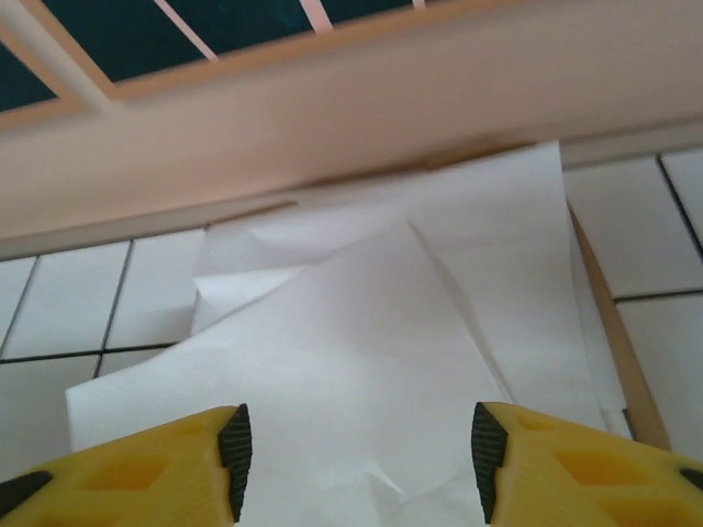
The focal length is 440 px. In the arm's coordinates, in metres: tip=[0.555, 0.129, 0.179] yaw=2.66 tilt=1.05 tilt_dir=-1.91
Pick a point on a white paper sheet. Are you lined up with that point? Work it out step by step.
White paper sheet: at (359, 372)
Going straight down, the gripper lands at: (428, 487)
Gap right in the picture: about -0.030 m
Gap up in the picture: about 0.054 m
Picture right, in the arm's axes = (cos(yaw), sin(yaw)) = (cos(2.66), sin(2.66)) = (-0.886, 0.463)
Picture up, in the arm's axes = (-sin(yaw), cos(yaw)) = (-0.463, -0.886)
Move = gap right * picture right + gap up * picture up = -0.030 * (-0.886, 0.463) + 0.054 * (-0.463, -0.886) = (0.002, -0.062) m
Goal = tip + move = (0.555, 0.129) + (0.002, -0.062) = (0.557, 0.067) m
Length of the move = sqrt(0.002^2 + (-0.062)^2) = 0.062 m
Lined up (within 0.02 m)? 0.062 >= 0.02, so no
